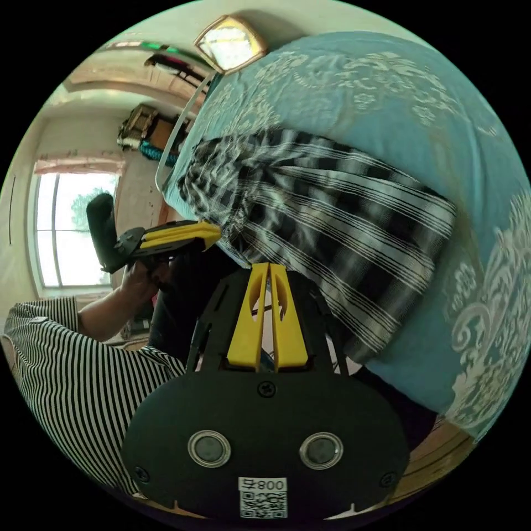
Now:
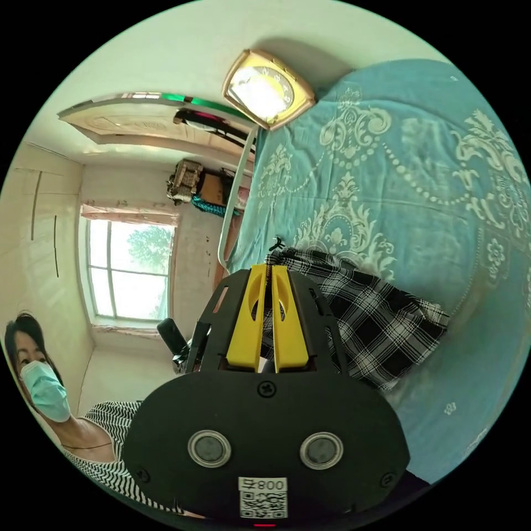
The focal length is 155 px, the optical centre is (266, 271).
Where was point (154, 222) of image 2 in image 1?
[99, 171]
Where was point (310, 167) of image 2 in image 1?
[242, 92]
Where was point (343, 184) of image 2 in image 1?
[259, 95]
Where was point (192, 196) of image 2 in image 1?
[141, 140]
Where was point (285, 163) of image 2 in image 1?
[226, 94]
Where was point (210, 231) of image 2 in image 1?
[155, 181]
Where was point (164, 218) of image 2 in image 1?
[109, 166]
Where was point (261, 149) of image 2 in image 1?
[213, 89]
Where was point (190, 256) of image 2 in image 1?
[133, 207]
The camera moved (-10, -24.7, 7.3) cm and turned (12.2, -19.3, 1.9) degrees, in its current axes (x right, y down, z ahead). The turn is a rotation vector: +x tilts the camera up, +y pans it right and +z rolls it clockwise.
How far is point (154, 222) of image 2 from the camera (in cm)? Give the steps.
Match in image 1: (99, 171)
Lens distortion: too large to triangulate
Depth: about 212.5 cm
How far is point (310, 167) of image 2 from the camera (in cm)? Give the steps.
Match in image 1: (242, 92)
Lens distortion: too large to triangulate
Depth: about 37.8 cm
